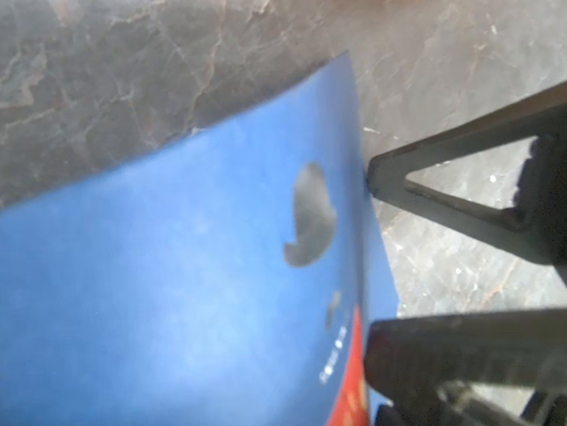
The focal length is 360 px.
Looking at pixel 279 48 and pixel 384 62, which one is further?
pixel 384 62

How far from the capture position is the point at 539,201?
15.4 cm

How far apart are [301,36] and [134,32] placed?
0.211ft

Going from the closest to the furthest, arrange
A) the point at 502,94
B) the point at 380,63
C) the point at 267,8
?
1. the point at 267,8
2. the point at 380,63
3. the point at 502,94

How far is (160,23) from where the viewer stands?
0.102m

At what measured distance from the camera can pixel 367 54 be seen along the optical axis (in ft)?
0.534

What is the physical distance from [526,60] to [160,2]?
243 mm

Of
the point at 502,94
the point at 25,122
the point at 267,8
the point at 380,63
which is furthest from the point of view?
the point at 502,94

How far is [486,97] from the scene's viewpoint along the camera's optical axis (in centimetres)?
23.0

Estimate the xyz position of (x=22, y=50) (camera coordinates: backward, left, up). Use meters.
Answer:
(-0.078, 0.065, 0.038)

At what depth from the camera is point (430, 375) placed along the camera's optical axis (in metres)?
0.095

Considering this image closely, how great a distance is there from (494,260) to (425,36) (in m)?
0.135

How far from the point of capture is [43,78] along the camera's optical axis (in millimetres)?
82

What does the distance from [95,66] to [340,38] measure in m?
0.099

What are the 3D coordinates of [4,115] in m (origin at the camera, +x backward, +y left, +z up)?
(-0.076, 0.068, 0.022)

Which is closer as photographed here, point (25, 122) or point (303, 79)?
point (25, 122)

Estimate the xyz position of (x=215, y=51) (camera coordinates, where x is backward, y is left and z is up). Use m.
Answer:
(-0.114, 0.023, 0.049)

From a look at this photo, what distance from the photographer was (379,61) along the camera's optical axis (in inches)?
6.63

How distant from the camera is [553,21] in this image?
28.2cm

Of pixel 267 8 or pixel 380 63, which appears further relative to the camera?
pixel 380 63

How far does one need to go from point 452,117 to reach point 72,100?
0.612 feet

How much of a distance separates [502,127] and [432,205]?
0.037 metres

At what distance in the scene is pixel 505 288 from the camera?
26.1cm
